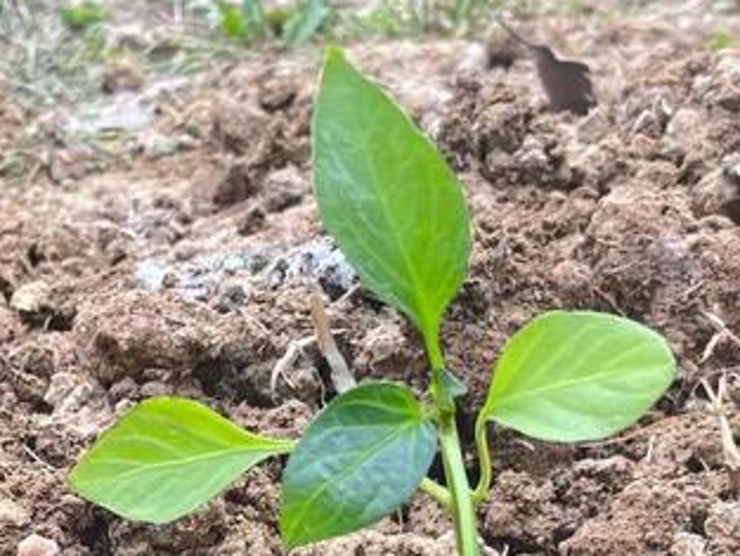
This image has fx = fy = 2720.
how wide the broad green leaf at (388,199) is? Use a full sentence. -> The real width of the broad green leaf at (388,199) is roughly 22 mm.
Work out how long the broad green leaf at (388,199) is. Use a full sentence. -> Tip to tip, the broad green leaf at (388,199) measures about 53 mm.
